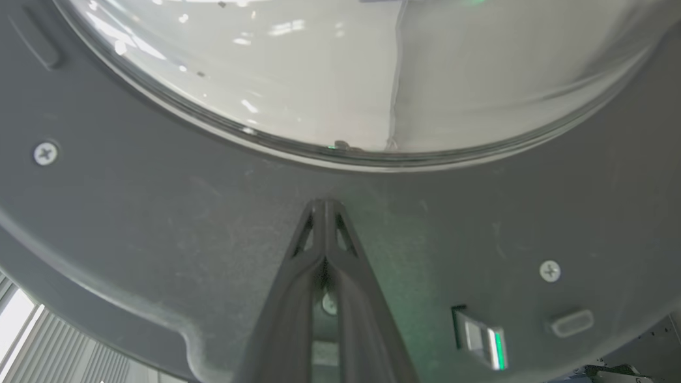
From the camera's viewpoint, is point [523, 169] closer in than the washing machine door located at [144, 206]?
no

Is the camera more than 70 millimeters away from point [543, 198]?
yes

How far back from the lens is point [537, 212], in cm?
14.1 centimeters

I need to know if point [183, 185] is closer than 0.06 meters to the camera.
no

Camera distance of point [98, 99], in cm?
12.3 centimeters

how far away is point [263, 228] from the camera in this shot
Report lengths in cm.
12.2 centimeters

